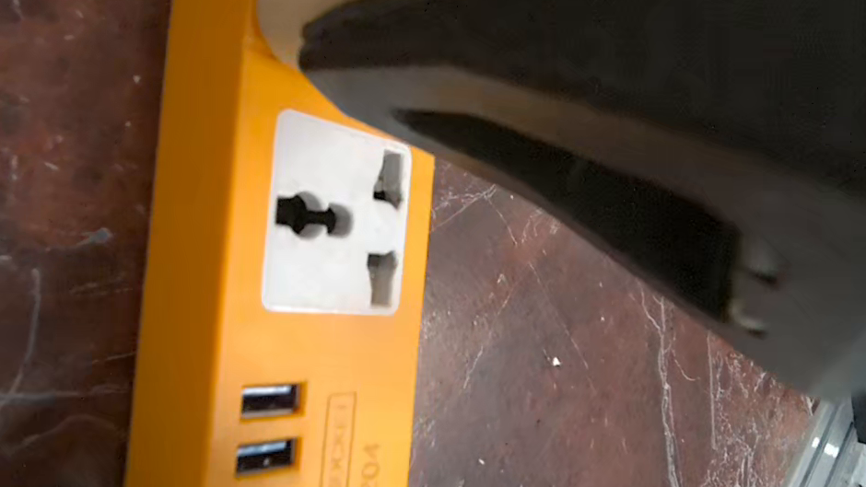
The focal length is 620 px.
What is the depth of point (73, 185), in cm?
11.9
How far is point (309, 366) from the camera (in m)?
0.12
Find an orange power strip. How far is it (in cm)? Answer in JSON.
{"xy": [289, 201], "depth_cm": 11.1}
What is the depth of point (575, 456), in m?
0.22
